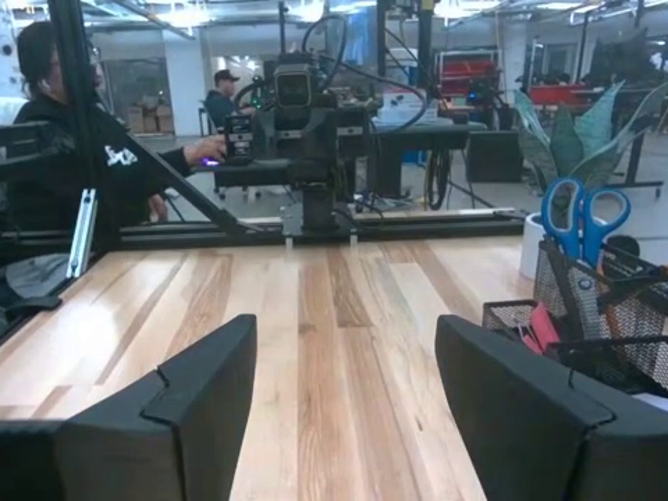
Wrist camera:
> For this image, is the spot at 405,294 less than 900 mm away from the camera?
yes
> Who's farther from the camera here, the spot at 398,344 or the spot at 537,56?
spot at 537,56
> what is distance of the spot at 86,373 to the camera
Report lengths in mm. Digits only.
397
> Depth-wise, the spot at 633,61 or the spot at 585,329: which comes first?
spot at 585,329
